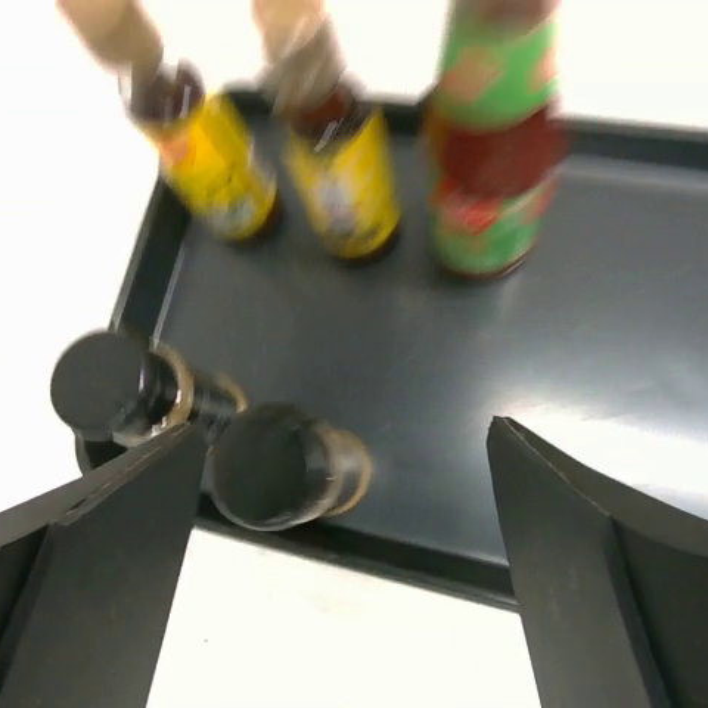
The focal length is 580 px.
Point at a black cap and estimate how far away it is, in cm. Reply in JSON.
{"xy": [270, 471], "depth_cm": 19.3}
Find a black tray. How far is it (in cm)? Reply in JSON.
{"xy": [654, 339], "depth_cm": 28.8}
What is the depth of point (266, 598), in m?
0.29
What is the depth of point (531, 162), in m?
0.21
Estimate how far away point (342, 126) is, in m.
0.22
